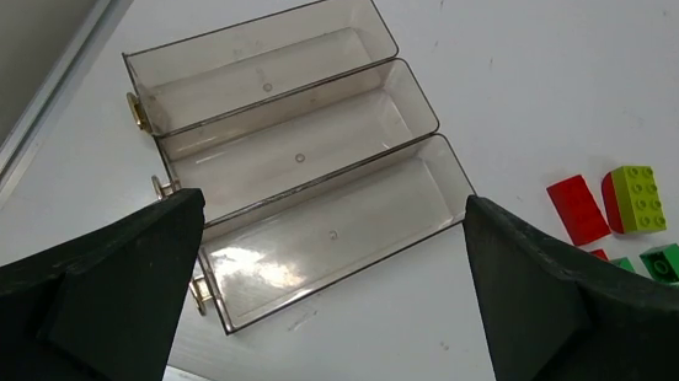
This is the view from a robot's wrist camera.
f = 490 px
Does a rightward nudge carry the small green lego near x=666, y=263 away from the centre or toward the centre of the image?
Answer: away from the centre
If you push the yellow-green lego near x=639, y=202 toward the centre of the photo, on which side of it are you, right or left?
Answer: right
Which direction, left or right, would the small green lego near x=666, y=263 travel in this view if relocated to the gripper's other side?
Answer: left
